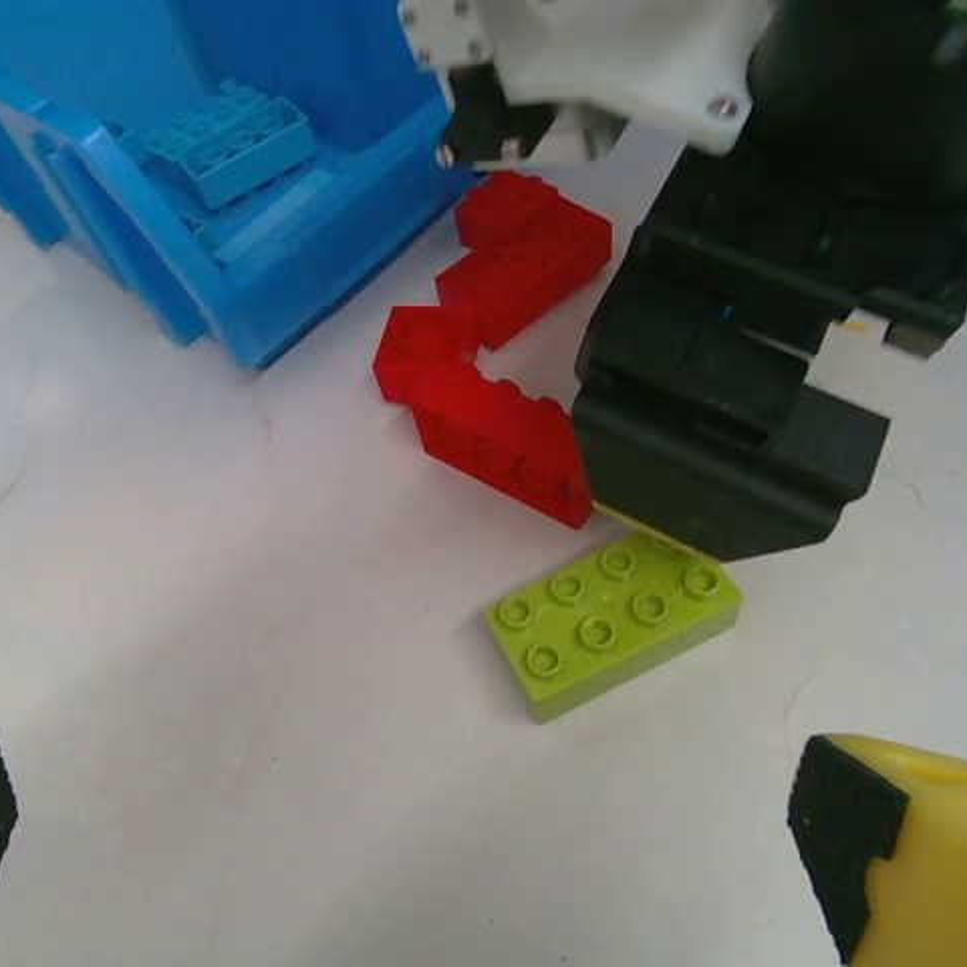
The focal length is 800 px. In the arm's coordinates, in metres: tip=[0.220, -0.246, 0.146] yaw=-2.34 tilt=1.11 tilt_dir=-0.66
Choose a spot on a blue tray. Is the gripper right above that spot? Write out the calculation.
Blue tray: pixel (337, 216)
Spot straight below the gripper: (511, 933)
Gap right in the picture: about -0.035 m
Gap up in the picture: about 0.228 m
Picture right, in the arm's axes = (cos(yaw), sin(yaw)) = (cos(-2.34), sin(-2.34)) = (-0.696, -0.718)
Picture up, in the arm's axes = (-sin(yaw), cos(yaw)) = (0.718, -0.696)
Move = gap right * picture right + gap up * picture up = -0.035 * (-0.696, -0.718) + 0.228 * (0.718, -0.696) = (0.188, -0.134) m
New position = tip + move = (0.220, -0.246) + (0.188, -0.134) = (0.408, -0.380) m
Distance to move = sqrt(0.188^2 + (-0.134)^2) = 0.231 m
Lined up (within 0.02 m)? 0.231 >= 0.02, so no
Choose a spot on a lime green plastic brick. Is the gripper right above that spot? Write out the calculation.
Lime green plastic brick: pixel (637, 603)
Spot straight below the gripper: (511, 933)
Gap right in the picture: about 0.044 m
Gap up in the picture: about 0.074 m
Picture right, in the arm's axes = (cos(yaw), sin(yaw)) = (cos(-2.34), sin(-2.34)) = (-0.696, -0.718)
Picture up, in the arm's axes = (-sin(yaw), cos(yaw)) = (0.718, -0.696)
Move = gap right * picture right + gap up * picture up = 0.044 * (-0.696, -0.718) + 0.074 * (0.718, -0.696) = (0.023, -0.083) m
New position = tip + move = (0.220, -0.246) + (0.023, -0.083) = (0.243, -0.329) m
Distance to move = sqrt(0.023^2 + (-0.083)^2) = 0.086 m
Lined up (within 0.02 m)? 0.086 >= 0.02, so no
